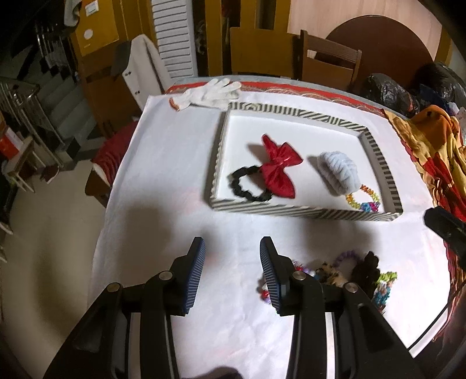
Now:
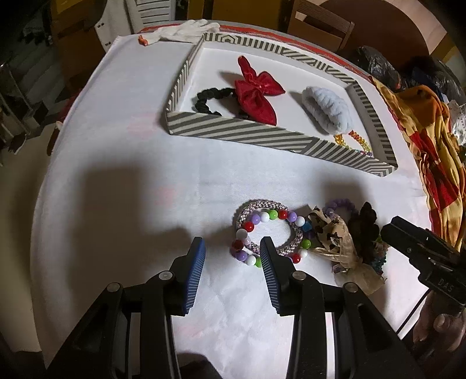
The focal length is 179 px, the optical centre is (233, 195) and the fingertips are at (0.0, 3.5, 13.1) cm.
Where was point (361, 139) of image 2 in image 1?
[371, 190]
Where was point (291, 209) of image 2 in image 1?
[307, 264]
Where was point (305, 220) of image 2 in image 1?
[315, 272]
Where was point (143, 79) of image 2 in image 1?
[181, 151]
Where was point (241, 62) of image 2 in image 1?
[264, 140]
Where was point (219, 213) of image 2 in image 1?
[252, 271]
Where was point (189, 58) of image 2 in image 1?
[221, 136]
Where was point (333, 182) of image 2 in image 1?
[343, 237]
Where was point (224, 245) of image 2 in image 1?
[256, 292]
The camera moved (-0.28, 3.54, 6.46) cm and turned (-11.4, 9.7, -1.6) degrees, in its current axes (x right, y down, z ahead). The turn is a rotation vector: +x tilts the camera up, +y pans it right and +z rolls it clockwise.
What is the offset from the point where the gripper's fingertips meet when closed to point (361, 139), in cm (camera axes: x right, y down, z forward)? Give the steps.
In image 1: (371, 190)
Lens distortion: large, but it mostly cancels out here
Without the rotation = (371, 190) rotated by (11.4, -9.7, 1.6) degrees = (331, 159)
Shift in x = 331 − 361 = -30 px
Pixels from centre = 331 − 233 = 98 px
Depth = (focal length × move right − pixels from centre × move ahead) / shift = (179 × (-0.28) − 98 × 6.46) / (-30) = (-50.12 − 633.08) / (-30) = -683.2 / (-30) = 22.8 cm
Right of the camera ≈ 21.0 cm
Down from the camera ≈ -9.2 cm
Offset = (right, down, depth) − fingertips = (21.0, -9.2, 22.8) − (0.0, 3.5, 13.1) = (21.0, -12.7, 9.7) cm
Would closing now pinch that exact spot? no
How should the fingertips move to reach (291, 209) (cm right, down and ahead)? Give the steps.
In image 1: (307, 264)
Lens distortion: too large to triangulate
Estimated depth ≈ 17.3 cm
Right of the camera ≈ 5.9 cm
Down from the camera ≈ 1.4 cm
Offset = (right, down, depth) − fingertips = (5.9, 1.4, 17.3) − (0.0, 3.5, 13.1) = (5.9, -2.1, 4.2) cm
Would closing now pinch that exact spot? no
